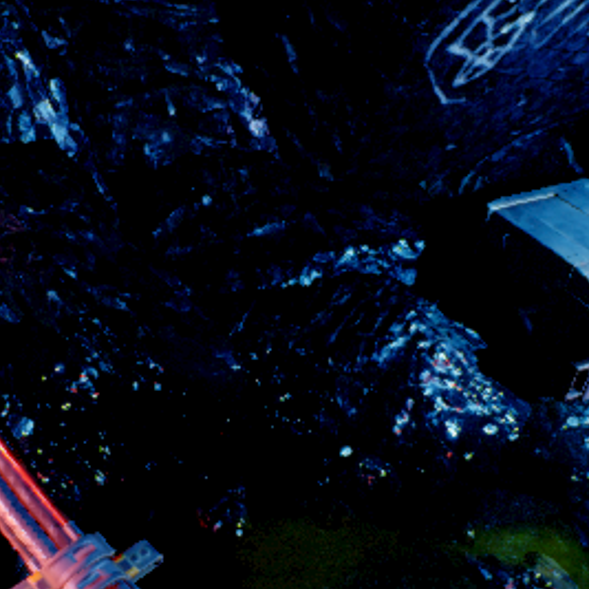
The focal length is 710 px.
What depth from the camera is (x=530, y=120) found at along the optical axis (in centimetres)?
494

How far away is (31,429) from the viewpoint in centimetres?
279

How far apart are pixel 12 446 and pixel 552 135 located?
14.0ft

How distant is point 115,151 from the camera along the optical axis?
163 inches

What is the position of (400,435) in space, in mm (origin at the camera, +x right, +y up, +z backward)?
(515, -709, -3434)

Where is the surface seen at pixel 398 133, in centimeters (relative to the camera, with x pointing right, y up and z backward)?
(63, 96, -452)

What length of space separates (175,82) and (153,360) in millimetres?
1755

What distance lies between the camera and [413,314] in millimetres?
3824

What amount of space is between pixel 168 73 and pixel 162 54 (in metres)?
0.11

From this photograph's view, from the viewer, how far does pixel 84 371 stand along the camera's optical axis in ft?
10.4

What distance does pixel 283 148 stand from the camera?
184 inches

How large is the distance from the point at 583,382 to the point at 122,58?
307 cm

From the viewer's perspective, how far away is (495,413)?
371cm

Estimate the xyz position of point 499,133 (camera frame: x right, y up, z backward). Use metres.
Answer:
(1.36, 1.04, -4.94)

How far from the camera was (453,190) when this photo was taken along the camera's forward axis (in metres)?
5.09

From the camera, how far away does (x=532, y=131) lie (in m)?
5.11
